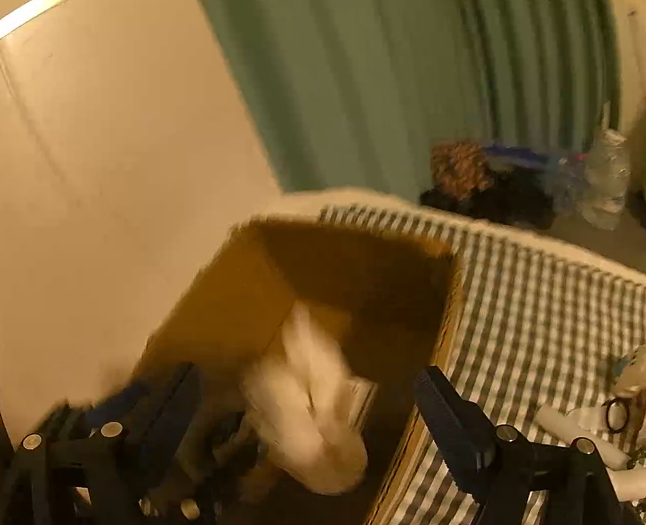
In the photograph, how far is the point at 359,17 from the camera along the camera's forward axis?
2.174 feet

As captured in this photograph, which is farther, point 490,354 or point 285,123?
point 285,123

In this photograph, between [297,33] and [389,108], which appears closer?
[297,33]

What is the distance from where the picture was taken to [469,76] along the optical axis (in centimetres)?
132.5

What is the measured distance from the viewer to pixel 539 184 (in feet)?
3.779

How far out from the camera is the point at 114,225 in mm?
365

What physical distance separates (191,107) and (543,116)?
1775mm

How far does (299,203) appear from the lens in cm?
55.1

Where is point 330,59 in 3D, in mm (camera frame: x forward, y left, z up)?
(644, -23, 499)

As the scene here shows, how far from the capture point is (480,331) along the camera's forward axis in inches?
11.93

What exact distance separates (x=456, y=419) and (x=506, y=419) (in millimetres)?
227

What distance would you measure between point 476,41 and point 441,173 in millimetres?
841

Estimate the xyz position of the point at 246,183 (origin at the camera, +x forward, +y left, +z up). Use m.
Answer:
(0.528, 0.134, 0.141)

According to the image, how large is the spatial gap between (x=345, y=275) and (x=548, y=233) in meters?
1.185

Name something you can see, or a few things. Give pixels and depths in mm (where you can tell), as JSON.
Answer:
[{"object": "lace cloth", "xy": [309, 403]}, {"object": "box", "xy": [219, 307], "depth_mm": 309}]

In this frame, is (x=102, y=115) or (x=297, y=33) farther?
(x=297, y=33)

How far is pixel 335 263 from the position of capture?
0.307 metres

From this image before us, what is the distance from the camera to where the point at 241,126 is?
1.589ft
